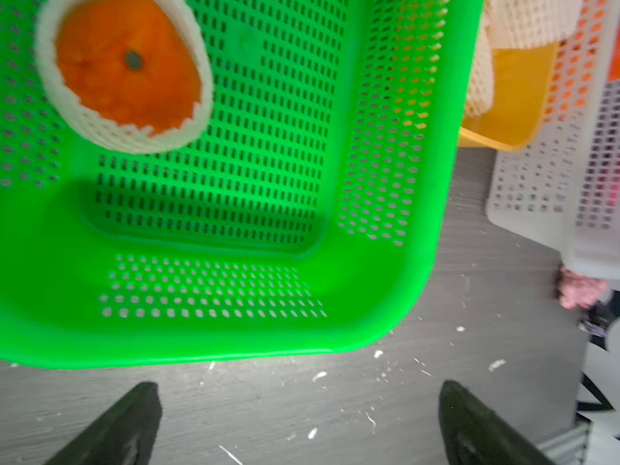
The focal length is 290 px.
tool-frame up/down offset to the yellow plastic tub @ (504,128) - 5 cm up.
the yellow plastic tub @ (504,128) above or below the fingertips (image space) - Above.
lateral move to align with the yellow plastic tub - 22 cm right.
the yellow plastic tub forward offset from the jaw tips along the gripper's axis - 25 cm.
